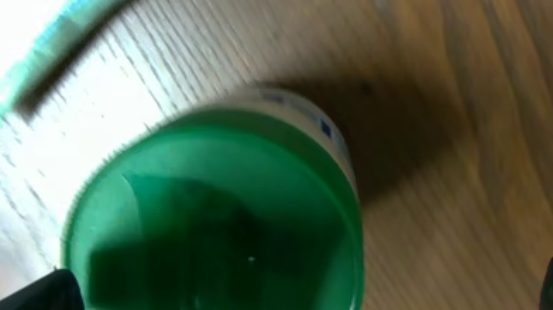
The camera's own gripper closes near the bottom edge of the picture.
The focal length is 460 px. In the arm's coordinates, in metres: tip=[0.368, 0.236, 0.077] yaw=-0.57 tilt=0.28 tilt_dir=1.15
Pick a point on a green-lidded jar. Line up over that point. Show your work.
Green-lidded jar: pixel (215, 257)
Where the gripper would land: (299, 305)
Error right in the image ≈ -0.017 m
Error up in the image ≈ 0.012 m
Image right, in the arm's axes = (cos(yaw), sin(yaw)) = (cos(-0.57), sin(-0.57)) = (0.842, -0.540)
Image up, in the arm's axes = (-sin(yaw), cos(yaw)) = (0.540, 0.842)
Move = error right × image right + error up × image up = -0.017 × (0.842, -0.540) + 0.012 × (0.540, 0.842) = (-0.008, 0.019) m
New position = tip + move = (0.368, 0.236) + (-0.008, 0.019) = (0.360, 0.255) m
Length of the move = √((-0.008)² + 0.019²) = 0.021 m
Already lined up (within 0.02 m)? 0.021 ≥ 0.02, so no
